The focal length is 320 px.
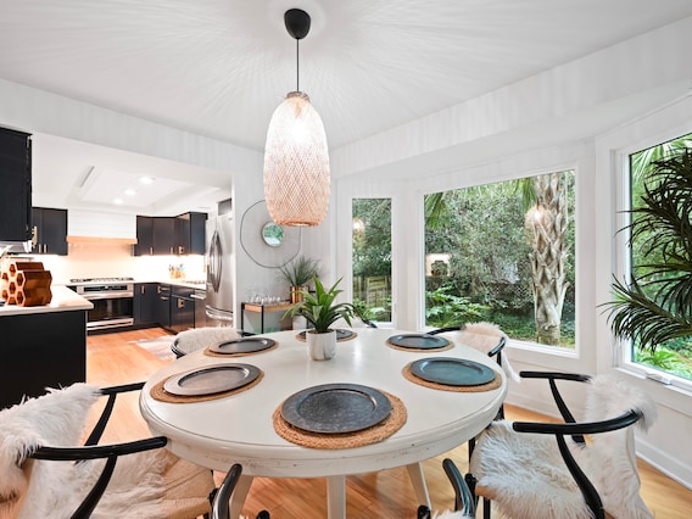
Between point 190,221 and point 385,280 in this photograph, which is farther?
point 190,221

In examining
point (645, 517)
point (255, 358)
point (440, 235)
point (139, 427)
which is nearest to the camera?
point (645, 517)

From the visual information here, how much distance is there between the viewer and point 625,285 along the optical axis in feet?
6.97

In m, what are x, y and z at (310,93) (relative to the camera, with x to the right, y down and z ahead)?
(-0.25, -1.19, 2.33)

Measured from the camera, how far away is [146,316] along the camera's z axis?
19.9ft

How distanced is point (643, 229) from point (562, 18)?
1123mm

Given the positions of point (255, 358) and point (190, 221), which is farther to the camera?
point (190, 221)

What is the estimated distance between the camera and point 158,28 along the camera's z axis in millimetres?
1696

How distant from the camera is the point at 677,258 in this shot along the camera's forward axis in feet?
4.34

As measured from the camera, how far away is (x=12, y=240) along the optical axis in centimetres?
247

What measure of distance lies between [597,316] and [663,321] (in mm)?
945

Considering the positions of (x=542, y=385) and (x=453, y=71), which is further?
(x=542, y=385)

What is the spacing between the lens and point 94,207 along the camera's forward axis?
5.88 m

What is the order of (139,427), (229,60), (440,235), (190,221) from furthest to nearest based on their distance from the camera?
1. (190,221)
2. (440,235)
3. (139,427)
4. (229,60)

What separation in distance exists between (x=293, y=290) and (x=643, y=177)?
3103 millimetres

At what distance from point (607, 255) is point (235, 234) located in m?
3.24

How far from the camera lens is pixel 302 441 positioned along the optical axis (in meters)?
0.85

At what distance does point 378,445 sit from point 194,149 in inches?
124

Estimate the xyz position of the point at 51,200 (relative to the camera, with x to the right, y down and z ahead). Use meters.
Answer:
(-4.66, -0.94, 5.38)

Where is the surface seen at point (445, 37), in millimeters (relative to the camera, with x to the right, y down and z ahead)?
(540, -1200, 1716)

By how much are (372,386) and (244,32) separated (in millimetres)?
1835

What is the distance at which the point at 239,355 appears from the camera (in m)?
1.63

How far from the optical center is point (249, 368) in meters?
1.38
